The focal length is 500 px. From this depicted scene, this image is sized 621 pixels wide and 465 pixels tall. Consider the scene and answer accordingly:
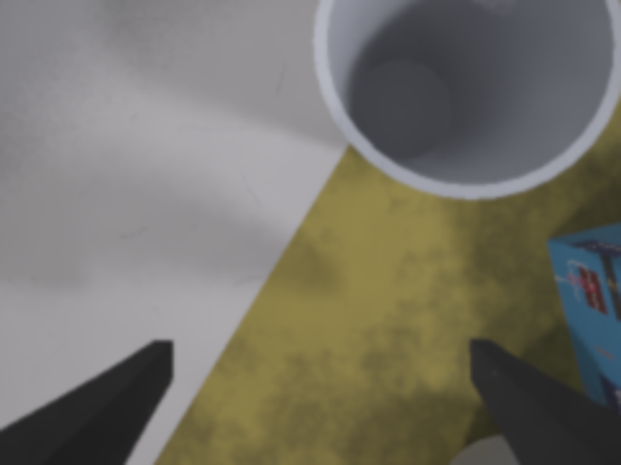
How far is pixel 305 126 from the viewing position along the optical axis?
0.218m

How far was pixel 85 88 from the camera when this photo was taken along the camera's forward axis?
219mm

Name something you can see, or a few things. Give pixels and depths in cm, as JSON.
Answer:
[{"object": "cup", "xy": [471, 44], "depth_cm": 16.9}]

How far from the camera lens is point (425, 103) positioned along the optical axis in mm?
211

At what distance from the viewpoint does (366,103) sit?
21.1 cm

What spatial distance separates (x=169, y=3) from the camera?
0.214m
